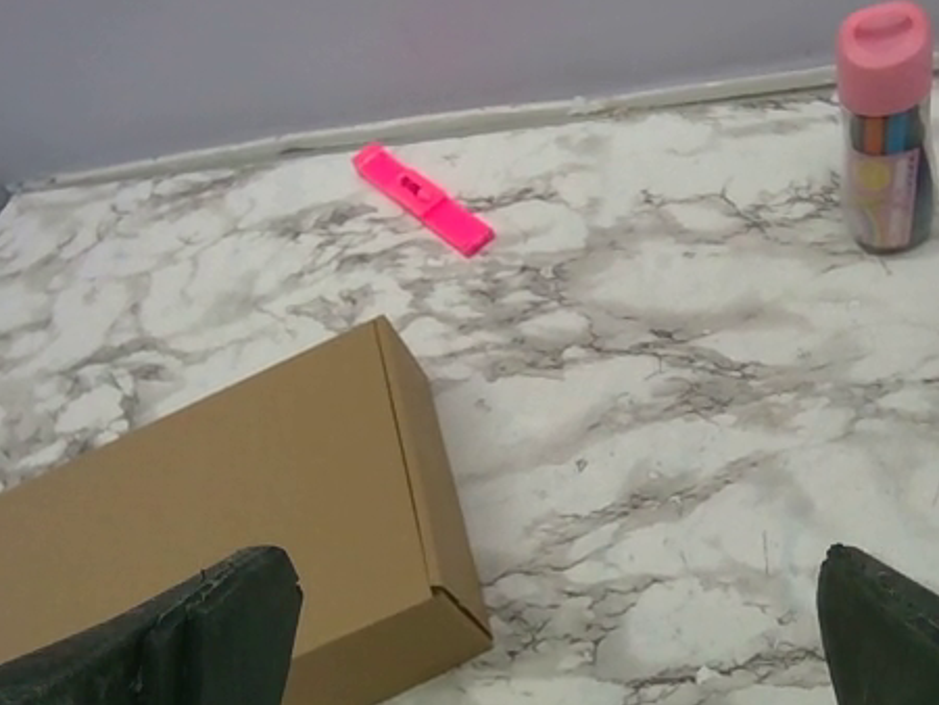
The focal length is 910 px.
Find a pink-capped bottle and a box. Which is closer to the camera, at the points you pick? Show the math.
Pink-capped bottle: pixel (883, 61), depth ~ 39.8 cm
Box: pixel (301, 466), depth ~ 45.2 cm
Depths: 39.8 < 45.2
Closer to the camera: pink-capped bottle
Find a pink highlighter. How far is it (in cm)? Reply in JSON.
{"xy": [466, 232], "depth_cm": 60.5}
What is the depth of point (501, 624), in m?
0.442
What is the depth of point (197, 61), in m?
0.714
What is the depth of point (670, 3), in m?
0.593
